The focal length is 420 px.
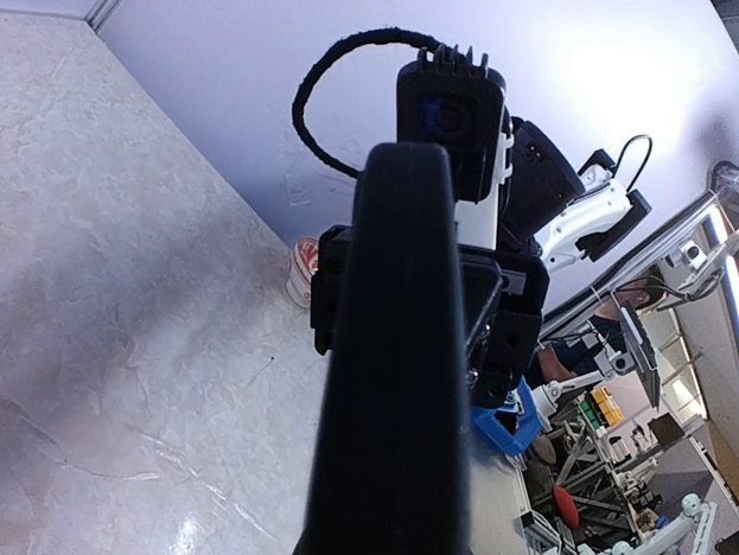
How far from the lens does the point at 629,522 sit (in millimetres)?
2369

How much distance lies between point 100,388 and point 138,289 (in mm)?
114

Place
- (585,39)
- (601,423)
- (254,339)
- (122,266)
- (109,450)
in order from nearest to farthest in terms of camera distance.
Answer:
(109,450) → (122,266) → (254,339) → (585,39) → (601,423)

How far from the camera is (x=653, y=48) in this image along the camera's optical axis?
0.526 m

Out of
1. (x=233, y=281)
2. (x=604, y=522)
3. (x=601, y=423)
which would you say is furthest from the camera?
(x=601, y=423)

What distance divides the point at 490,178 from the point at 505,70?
557 millimetres

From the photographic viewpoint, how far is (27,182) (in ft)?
0.922

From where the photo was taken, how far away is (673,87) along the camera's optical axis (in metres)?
0.551

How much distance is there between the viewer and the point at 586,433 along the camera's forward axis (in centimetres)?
331.4

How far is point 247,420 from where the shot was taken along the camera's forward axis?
0.354 m

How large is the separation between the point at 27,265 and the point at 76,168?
0.147 meters

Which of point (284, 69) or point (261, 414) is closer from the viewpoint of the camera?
point (261, 414)

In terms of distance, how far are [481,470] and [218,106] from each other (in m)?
0.793

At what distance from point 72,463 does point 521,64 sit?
0.725 m

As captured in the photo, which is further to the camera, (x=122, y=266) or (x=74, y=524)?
(x=122, y=266)

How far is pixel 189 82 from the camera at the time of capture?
0.624m

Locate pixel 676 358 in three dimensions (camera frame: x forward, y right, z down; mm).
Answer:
(4167, 3812, 1002)

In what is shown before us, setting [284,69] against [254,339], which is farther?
[284,69]

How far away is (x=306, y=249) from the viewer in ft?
1.847

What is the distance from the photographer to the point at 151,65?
61.3cm

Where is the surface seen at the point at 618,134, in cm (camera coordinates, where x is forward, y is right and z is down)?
(60.4, 42.7, -24.6)

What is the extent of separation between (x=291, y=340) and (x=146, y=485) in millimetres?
279

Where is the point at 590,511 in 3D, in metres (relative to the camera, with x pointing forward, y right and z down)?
(2.680, 1.772, 1.880)
